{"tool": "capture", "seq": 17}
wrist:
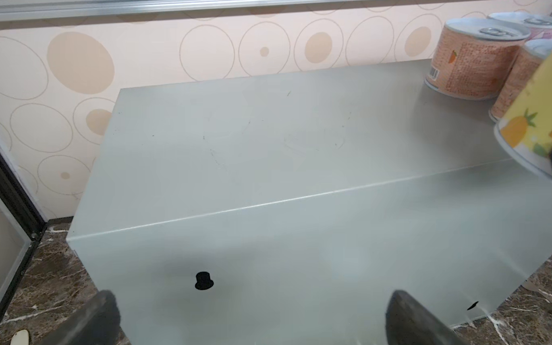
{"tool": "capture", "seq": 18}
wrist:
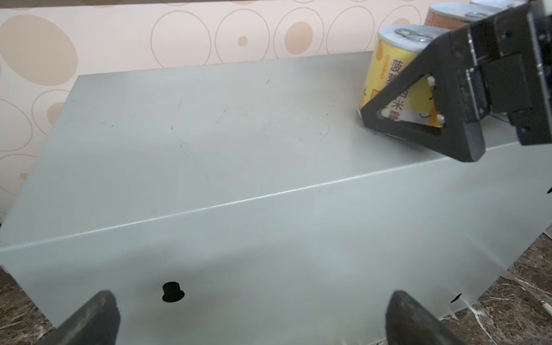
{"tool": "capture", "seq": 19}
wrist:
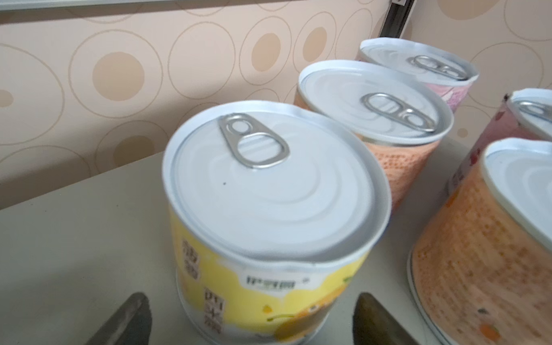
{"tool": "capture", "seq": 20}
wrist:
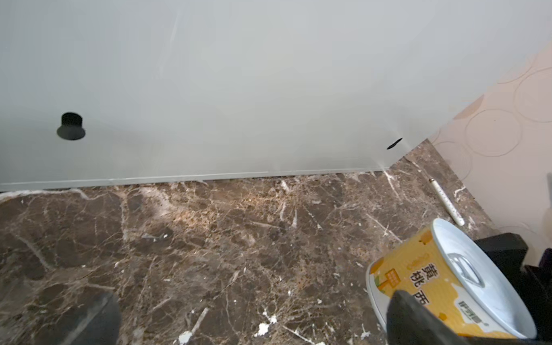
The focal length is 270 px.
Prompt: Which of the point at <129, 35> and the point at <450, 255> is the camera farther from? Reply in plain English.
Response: Ranking the point at <129, 35> and the point at <450, 255> by depth, the farther comes out as the point at <450, 255>.

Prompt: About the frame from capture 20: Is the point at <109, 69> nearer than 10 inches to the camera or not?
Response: Yes

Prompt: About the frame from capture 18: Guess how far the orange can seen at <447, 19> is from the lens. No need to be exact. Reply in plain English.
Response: The distance from the camera to the orange can seen at <447, 19> is 11 inches.

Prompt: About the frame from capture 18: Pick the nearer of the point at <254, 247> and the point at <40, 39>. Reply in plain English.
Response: Out of the point at <254, 247> and the point at <40, 39>, closest to the camera is the point at <254, 247>.

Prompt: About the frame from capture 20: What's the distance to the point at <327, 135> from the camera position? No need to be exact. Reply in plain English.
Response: The depth of the point at <327, 135> is 12 inches.

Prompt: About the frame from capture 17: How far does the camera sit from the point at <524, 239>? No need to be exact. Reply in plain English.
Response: In camera coordinates, the point at <524, 239> has a depth of 14 inches.

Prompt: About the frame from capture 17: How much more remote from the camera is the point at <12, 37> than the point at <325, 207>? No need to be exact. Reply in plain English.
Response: The depth of the point at <12, 37> exceeds that of the point at <325, 207> by 7 inches.

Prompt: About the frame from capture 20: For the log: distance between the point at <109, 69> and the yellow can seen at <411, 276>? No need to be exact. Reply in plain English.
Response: As the crow flies, the point at <109, 69> to the yellow can seen at <411, 276> is 9 inches.

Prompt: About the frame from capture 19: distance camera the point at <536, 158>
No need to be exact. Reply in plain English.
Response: The scene depth at the point at <536, 158> is 5 inches.

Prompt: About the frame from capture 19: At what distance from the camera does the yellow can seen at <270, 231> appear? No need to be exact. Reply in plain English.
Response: The yellow can seen at <270, 231> lies at roughly 3 inches from the camera.

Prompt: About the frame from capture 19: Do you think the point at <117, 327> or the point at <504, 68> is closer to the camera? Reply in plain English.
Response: Looking at the point at <117, 327> and the point at <504, 68>, the camera sits closer to the point at <117, 327>.

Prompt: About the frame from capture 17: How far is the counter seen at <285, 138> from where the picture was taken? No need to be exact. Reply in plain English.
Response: The counter seen at <285, 138> has a depth from the camera of 9 inches.

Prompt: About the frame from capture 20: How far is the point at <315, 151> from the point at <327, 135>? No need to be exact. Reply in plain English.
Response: In the real scene, the point at <315, 151> and the point at <327, 135> are separated by 1 inch, point to point.

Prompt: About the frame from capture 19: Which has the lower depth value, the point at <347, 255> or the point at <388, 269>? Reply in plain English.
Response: Comparing the point at <347, 255> and the point at <388, 269>, the smaller distance from the camera belongs to the point at <347, 255>.

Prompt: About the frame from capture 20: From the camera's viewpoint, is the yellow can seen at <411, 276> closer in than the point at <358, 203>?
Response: Yes

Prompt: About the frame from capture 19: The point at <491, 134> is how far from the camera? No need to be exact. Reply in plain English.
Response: The point at <491, 134> is at a depth of 6 inches.

